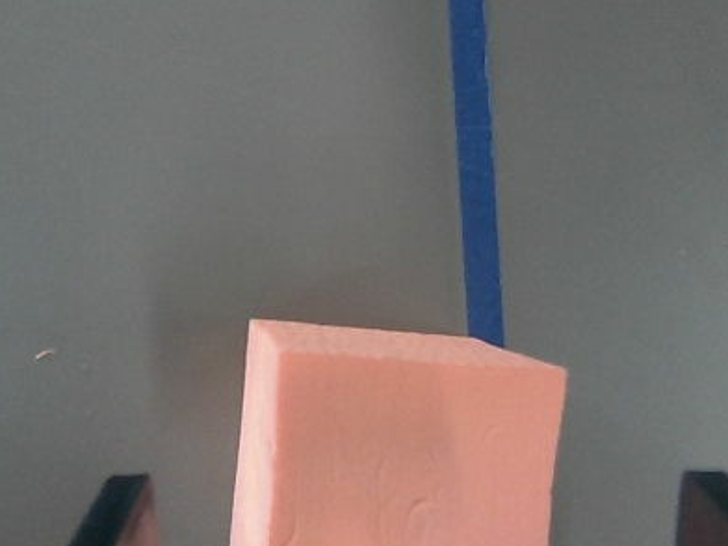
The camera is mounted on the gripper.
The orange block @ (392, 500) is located 0.6 cm from the end effector's fingertips.
